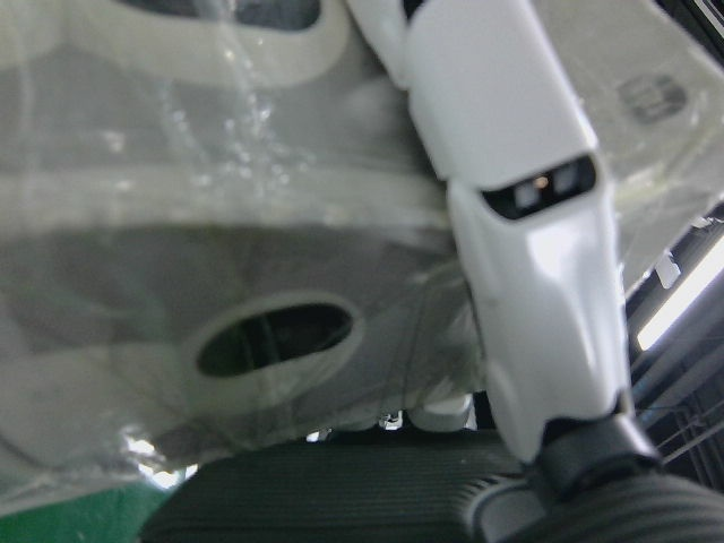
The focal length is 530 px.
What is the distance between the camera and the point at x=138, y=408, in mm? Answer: 196 mm
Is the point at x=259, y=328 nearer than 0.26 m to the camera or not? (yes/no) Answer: yes
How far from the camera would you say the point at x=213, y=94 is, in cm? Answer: 16 cm
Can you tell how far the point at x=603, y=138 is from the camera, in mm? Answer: 201 mm
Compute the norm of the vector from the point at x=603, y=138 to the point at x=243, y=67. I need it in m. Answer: 0.14 m
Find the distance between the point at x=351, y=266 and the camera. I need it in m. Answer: 0.16 m
